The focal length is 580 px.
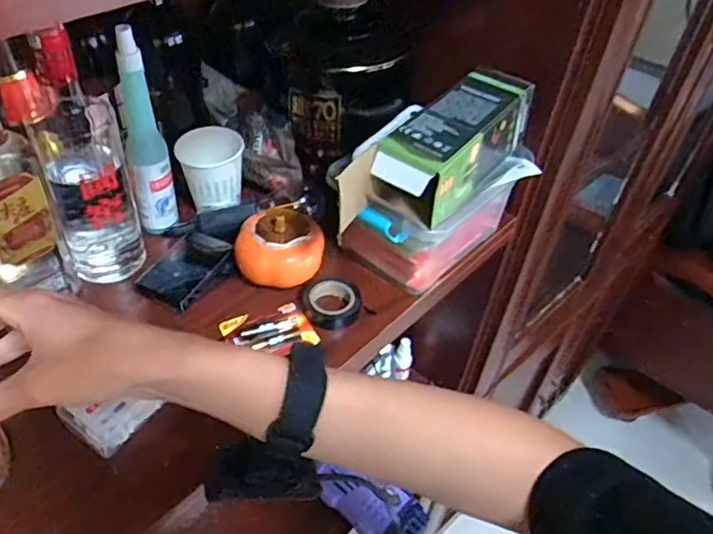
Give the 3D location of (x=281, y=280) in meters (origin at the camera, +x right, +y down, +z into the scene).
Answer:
(-0.075, 0.013, 0.578)

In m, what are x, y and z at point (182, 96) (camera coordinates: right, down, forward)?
(-0.196, -0.192, 0.644)

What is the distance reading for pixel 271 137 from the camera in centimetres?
65.4

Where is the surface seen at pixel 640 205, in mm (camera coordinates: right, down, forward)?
(611, -132, 1318)

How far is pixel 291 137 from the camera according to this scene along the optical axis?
25.04 inches

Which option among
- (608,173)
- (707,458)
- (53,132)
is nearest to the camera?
(53,132)

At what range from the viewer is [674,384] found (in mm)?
1742

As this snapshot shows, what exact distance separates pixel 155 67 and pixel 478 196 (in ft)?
1.195

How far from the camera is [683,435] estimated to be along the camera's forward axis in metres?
1.959

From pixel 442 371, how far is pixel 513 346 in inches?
5.35

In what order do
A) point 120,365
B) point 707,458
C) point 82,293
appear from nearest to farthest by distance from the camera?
1. point 120,365
2. point 82,293
3. point 707,458

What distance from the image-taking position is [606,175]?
4.506ft

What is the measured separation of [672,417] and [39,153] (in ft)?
6.753

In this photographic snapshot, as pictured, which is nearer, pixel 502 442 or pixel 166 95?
pixel 502 442

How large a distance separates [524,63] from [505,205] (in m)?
0.154

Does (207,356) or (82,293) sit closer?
(207,356)

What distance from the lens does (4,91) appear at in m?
0.507

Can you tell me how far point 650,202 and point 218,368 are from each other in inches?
48.05

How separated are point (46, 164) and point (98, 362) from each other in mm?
306

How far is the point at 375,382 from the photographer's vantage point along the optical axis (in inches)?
14.41

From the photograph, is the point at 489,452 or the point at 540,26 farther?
the point at 540,26

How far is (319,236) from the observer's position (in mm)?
603

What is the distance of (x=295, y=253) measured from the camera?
0.577 metres
